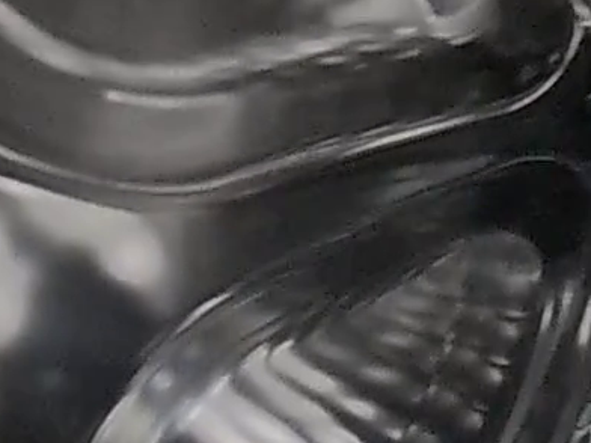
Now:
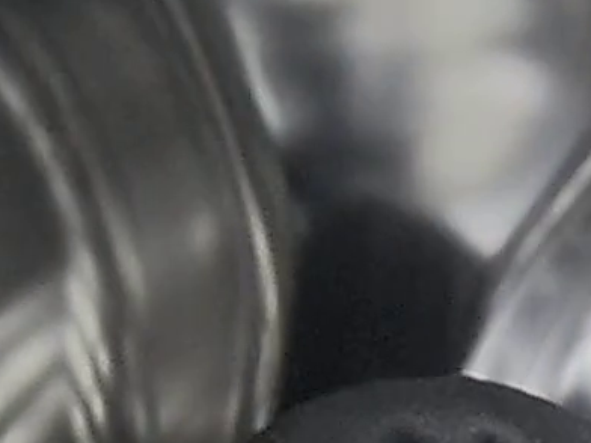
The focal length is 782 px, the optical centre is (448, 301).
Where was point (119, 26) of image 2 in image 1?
out of view
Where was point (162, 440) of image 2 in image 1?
out of view
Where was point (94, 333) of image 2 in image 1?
out of view
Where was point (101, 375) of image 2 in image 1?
out of view
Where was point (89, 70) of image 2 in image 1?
out of view
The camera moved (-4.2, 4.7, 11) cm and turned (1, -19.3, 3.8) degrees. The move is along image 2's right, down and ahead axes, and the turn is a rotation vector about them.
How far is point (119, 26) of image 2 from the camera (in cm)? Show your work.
Match in image 1: out of view, so can't triangulate
Depth ≈ 13.6 cm
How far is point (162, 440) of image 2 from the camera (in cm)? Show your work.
Match in image 1: out of view, so can't triangulate
Depth ≈ 16.0 cm
